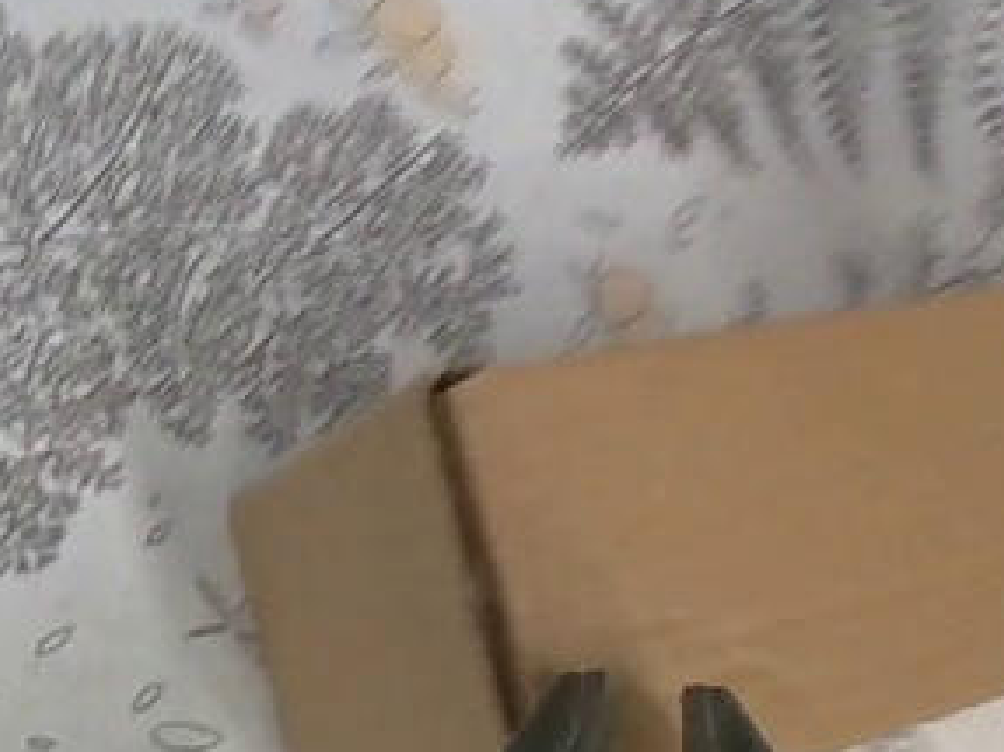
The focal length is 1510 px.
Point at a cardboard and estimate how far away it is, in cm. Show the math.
Location: (865, 515)
Edge pixels: (847, 315), (916, 718)
Apparent span = sqrt((916 - 847)**2 + (718 - 315)**2) = 409 px
Physical span ~ 4.7 cm
Depth = focal length * physical span / apparent span = 1510 * 4.7 / 409 = 17.4 cm
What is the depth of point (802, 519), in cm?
16.6
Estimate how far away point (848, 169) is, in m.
0.30
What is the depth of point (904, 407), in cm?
17.6
